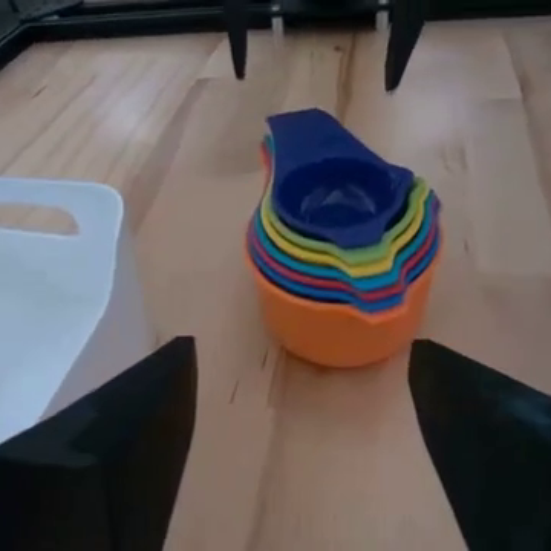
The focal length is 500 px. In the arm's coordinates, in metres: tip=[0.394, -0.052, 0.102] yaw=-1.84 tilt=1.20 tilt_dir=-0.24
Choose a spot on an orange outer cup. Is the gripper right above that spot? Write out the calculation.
Orange outer cup: at (343, 337)
Going straight down, the gripper lands at: (323, 542)
Offset right in the image: about 0.014 m
Offset up in the image: about 0.065 m
Image right, in the arm's axes = (cos(yaw), sin(yaw)) = (cos(-1.84), sin(-1.84)) = (-0.266, -0.964)
Image up, in the arm's axes = (-sin(yaw), cos(yaw)) = (0.964, -0.266)
Move = offset right * image right + offset up * image up = 0.014 * (-0.266, -0.964) + 0.065 * (0.964, -0.266) = (0.059, -0.031) m
Goal = tip + move = (0.394, -0.052) + (0.059, -0.031) = (0.453, -0.083) m
Length of the move = sqrt(0.059^2 + (-0.031)^2) = 0.067 m
Lined up (within 0.02 m)? 0.067 >= 0.02, so no
